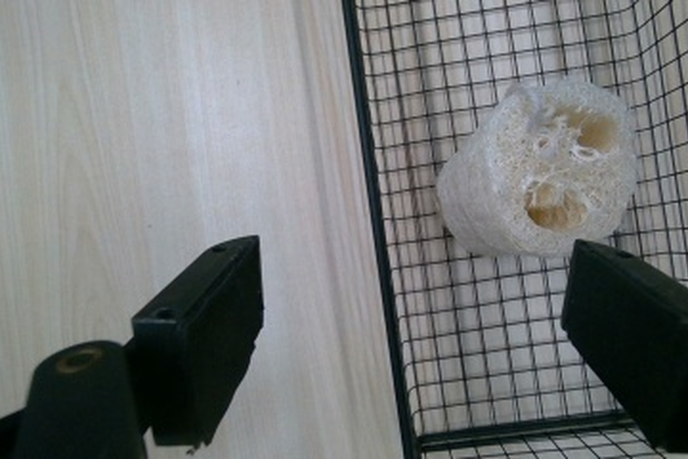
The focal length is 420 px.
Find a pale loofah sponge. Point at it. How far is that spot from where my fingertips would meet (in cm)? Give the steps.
Where the fingertips would meet: pixel (404, 253), depth ≈ 11.2 cm
Pale loofah sponge: pixel (537, 180), depth ≈ 14.3 cm
Ahead = object depth − fingertip depth = 14.3 − 11.2 = 3.1 cm
Right of the fingertips ≈ 4.8 cm
Down from the fingertips ≈ -2.3 cm
Straight-line distance = √(ahead² + right² + down²) = √(3.1² + 4.8² + (-2.3)²) = 6.2 cm
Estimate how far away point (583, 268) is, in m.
0.090
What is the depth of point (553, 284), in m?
0.223
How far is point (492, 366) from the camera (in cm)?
22.5
